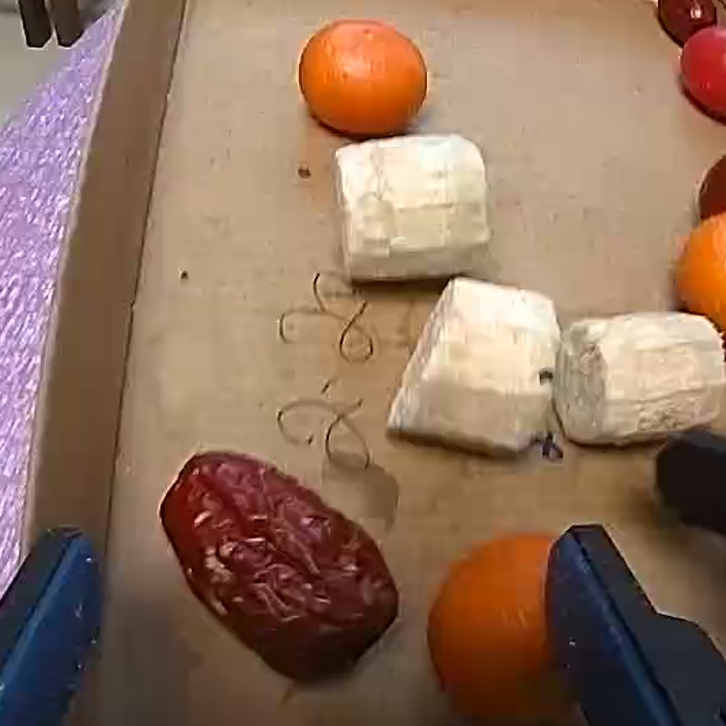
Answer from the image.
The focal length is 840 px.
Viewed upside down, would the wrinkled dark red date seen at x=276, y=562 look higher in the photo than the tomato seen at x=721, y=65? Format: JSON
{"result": "yes"}
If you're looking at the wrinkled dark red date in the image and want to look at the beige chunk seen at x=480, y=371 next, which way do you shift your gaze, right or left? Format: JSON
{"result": "right"}
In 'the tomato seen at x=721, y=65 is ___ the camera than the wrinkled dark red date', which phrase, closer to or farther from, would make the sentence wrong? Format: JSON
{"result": "closer to"}
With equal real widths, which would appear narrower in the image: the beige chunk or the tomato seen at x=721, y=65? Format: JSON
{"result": "the tomato"}
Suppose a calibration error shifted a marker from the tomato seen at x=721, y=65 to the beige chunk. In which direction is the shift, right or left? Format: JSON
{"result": "left"}
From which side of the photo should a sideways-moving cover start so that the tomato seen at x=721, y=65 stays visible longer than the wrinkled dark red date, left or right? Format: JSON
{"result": "left"}
